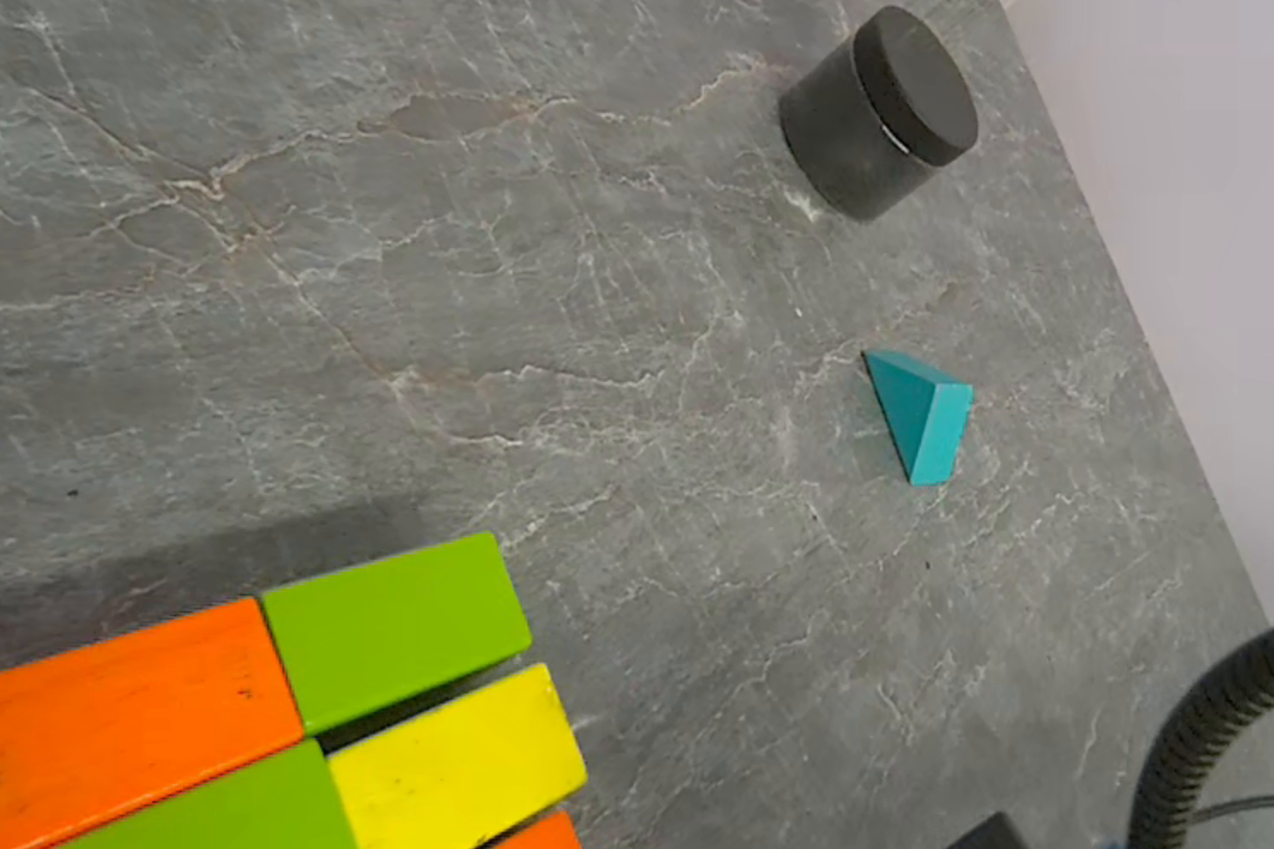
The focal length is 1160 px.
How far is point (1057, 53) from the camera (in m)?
0.80
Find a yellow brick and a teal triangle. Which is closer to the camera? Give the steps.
Yellow brick: at (464, 771), depth ≈ 25.4 cm
Teal triangle: at (922, 399), depth ≈ 47.0 cm
Comparison: 25.4 < 47.0
Closer to the camera: yellow brick
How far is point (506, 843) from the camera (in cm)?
25.5
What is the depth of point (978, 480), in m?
0.51
